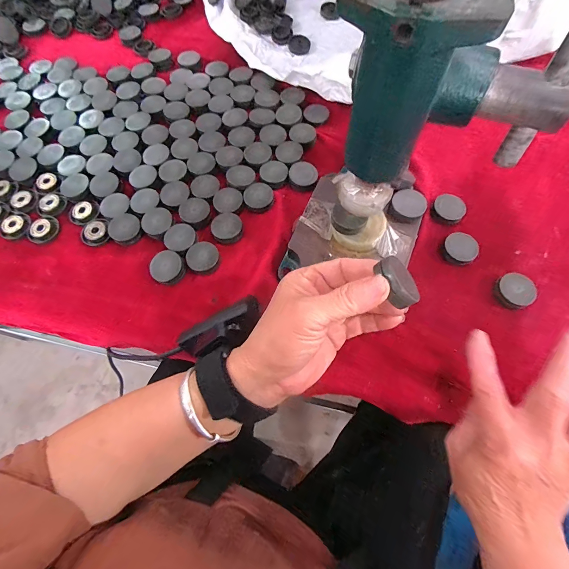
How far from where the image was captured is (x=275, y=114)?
393 mm

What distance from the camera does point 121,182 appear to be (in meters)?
0.359

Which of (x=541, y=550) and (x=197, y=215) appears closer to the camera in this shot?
(x=541, y=550)

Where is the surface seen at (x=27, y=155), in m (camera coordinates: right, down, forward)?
(-0.311, -0.157, 0.378)

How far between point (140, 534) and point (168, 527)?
0.026 m

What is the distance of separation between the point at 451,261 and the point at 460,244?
0.062 feet

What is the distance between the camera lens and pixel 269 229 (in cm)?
33.4

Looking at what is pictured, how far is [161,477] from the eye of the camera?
24.1 cm

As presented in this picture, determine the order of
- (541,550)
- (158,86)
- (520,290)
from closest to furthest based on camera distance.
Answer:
(541,550) → (520,290) → (158,86)

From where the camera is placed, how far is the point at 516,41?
36.9 centimetres

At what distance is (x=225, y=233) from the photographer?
0.329m

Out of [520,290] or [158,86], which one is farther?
[158,86]

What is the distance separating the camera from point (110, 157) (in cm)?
37.4

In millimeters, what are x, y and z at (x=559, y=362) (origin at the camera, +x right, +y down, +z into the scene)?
(182, 51, 207)

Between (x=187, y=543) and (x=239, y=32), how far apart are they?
61.1 centimetres

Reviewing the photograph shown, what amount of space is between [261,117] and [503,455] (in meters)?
0.409

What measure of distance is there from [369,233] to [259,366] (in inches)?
6.25

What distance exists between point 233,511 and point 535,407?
260 millimetres

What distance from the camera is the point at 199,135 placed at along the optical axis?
38.5cm

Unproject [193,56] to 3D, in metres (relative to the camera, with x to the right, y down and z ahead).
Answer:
(-0.130, -0.329, 0.443)

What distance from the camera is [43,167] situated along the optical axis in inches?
14.62

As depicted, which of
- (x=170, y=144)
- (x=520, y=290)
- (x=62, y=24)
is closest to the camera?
(x=520, y=290)

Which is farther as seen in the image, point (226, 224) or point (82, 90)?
point (82, 90)
